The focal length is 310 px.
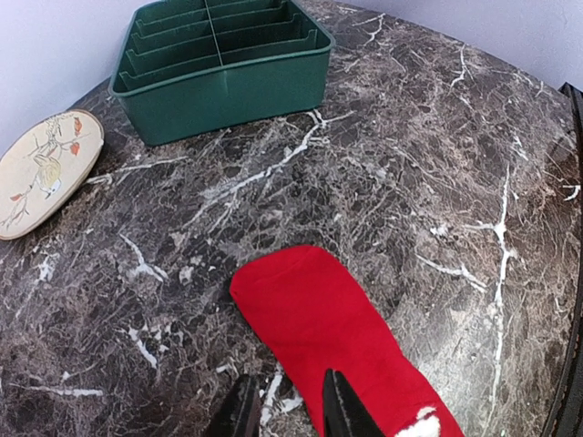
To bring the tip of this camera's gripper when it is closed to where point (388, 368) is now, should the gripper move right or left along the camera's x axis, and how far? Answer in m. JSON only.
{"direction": "right", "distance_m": 0.070}

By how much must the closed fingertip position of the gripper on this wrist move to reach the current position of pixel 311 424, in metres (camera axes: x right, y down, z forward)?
(0.016, 0.088, 0.091)

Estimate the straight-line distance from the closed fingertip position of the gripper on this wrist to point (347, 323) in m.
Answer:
0.129

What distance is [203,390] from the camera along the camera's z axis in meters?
0.197

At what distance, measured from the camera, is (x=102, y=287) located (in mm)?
240

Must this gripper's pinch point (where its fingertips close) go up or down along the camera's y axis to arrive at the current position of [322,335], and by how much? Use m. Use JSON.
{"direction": "down", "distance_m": 0.029}

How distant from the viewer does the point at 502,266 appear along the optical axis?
234mm

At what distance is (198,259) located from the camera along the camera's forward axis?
0.253m

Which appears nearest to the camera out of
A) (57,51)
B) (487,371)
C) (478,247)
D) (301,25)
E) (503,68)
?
(487,371)

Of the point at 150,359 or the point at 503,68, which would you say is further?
the point at 503,68

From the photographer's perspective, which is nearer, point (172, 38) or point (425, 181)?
point (425, 181)

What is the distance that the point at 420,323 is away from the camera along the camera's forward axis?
0.215 metres

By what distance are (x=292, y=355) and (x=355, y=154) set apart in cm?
20.3

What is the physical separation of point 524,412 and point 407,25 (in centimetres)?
62.6

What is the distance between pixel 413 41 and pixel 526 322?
0.471m

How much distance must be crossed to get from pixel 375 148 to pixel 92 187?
0.311m

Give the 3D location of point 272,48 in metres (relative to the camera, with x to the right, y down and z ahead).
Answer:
(-0.013, -0.192, 0.316)

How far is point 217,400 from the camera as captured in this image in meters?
0.193

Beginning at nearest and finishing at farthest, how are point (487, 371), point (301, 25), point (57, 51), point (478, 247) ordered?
point (487, 371) → point (478, 247) → point (301, 25) → point (57, 51)

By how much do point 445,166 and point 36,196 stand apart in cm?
46.1

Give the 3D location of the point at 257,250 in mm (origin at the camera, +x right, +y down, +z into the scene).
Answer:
(-22, 25, 255)

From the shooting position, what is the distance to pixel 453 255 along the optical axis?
24.4 centimetres

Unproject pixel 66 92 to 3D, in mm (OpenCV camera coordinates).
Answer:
(-366, -215, 410)

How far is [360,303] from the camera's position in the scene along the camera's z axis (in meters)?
0.219

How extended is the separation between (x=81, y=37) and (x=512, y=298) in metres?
0.667

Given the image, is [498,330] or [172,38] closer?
[498,330]

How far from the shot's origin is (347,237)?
0.258m
